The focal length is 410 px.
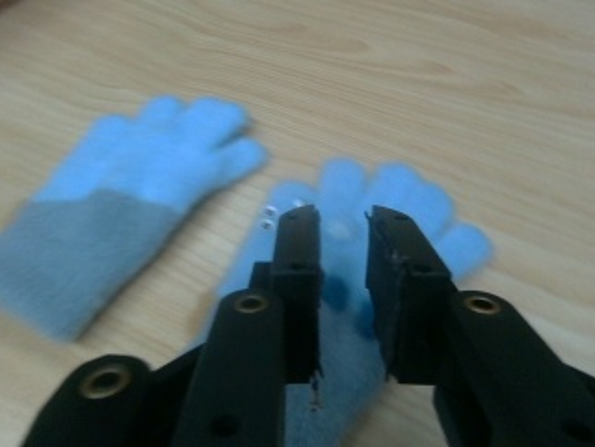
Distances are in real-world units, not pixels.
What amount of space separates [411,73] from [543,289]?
0.438 feet

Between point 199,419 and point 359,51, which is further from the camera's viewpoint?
point 359,51

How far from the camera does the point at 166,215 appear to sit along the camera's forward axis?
16.0 centimetres

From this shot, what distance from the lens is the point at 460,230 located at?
6.58 inches

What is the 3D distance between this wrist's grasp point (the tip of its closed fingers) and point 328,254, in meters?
0.048

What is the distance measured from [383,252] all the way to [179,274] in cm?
9.9

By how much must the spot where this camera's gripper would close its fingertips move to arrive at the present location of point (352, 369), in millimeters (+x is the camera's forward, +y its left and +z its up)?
(10, -6, -38)

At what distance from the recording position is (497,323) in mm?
66

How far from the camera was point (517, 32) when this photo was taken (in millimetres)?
243

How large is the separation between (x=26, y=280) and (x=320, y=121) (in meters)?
0.143

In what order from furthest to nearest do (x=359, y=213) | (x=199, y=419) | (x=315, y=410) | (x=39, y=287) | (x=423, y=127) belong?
(x=423, y=127) → (x=359, y=213) → (x=39, y=287) → (x=315, y=410) → (x=199, y=419)

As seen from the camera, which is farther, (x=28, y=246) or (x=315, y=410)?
(x=28, y=246)

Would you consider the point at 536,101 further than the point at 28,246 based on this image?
Yes

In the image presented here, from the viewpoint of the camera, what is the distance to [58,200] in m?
0.169

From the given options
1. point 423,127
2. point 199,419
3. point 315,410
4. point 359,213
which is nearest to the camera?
point 199,419

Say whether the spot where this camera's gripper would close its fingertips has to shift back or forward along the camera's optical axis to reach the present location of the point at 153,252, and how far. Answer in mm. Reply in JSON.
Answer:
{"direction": "forward", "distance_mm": 45}

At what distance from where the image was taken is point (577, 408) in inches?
1.91

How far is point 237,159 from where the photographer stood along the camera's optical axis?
0.604 ft

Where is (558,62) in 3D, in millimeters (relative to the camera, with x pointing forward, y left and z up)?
(227, -149, 92)

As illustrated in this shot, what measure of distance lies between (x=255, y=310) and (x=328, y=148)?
13.7cm

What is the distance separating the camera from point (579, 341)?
143mm

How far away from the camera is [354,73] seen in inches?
8.87

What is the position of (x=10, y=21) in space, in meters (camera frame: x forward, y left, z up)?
(0.262, 0.186, 0.131)

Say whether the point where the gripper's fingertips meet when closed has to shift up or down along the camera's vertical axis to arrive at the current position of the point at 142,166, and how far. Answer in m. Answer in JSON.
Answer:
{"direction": "up", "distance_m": 0.031}

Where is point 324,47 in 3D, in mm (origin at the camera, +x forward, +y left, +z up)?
(239, -16, 104)

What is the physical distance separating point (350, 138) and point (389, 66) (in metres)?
0.062
